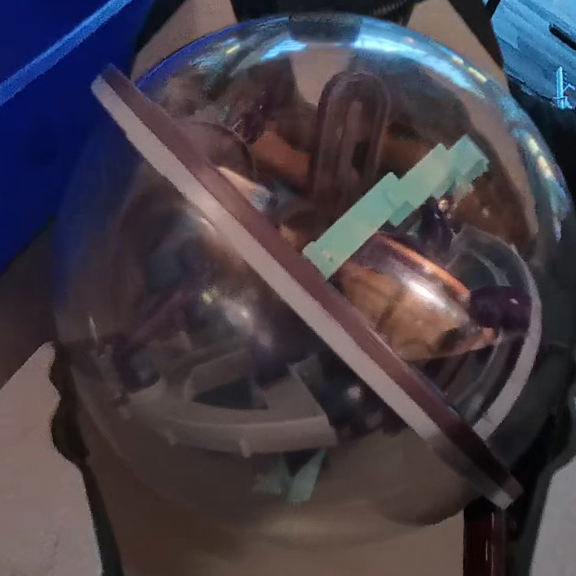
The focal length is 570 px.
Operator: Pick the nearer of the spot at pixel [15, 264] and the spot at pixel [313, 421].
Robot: The spot at pixel [313, 421] is nearer.
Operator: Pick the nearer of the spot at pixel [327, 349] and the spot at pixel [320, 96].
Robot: The spot at pixel [327, 349] is nearer.
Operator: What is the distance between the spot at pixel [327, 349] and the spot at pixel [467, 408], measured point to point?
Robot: I'd say 3.0 cm.
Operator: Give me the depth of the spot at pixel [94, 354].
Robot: About 11.9 cm.
